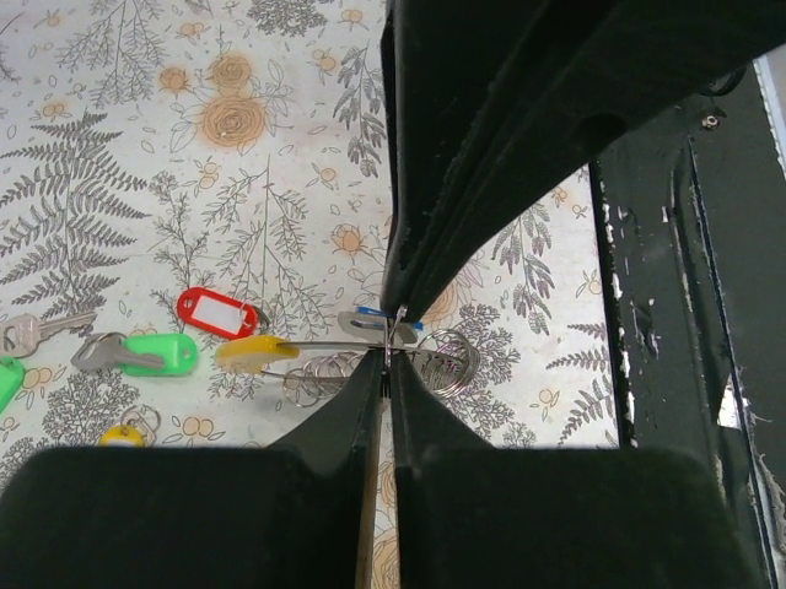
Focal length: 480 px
[request] Where, right or left, would the bright green tag at [178, 350] be in a left-right mirrored copy of the picture?
[reply] right
[request] If the items were listed from top to bottom as they appear in the image, would the red tag at [205, 309] come after the yellow tag at [129, 436]?
[reply] no
[request] To reach the yellow tag at [129, 436] from the image centre, should the gripper move towards or away from the image's left edge?
[reply] towards
[request] To slip past the red tag at [205, 309] without contact, should the gripper travel along the left or right part of the frame?
[reply] right
